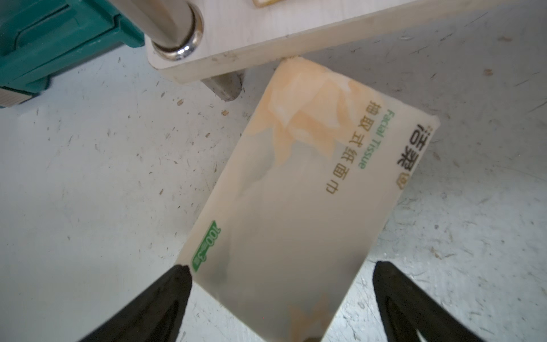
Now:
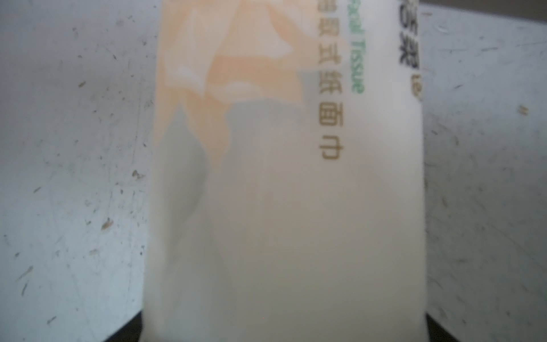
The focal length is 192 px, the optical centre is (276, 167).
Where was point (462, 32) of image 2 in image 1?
[418, 30]
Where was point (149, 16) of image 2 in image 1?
[187, 118]
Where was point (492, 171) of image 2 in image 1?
[478, 122]
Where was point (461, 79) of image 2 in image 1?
[430, 65]
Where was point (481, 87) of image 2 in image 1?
[447, 64]
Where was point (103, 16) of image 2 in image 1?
[155, 132]
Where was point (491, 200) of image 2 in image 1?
[485, 142]
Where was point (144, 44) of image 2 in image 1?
[193, 139]
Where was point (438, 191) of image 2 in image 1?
[445, 152]
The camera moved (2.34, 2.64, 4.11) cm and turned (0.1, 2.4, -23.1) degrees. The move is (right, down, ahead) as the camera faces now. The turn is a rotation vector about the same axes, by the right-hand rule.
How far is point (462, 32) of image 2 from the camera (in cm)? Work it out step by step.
Match in image 1: (418, 30)
Lens distortion: small, but non-square pixels can throw off triangulation
Depth by eye ≈ 11.8 cm
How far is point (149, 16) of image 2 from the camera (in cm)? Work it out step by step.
Match in image 1: (187, 118)
Lens distortion: small, but non-square pixels can throw off triangulation
Depth by eye ≈ 13.7 cm
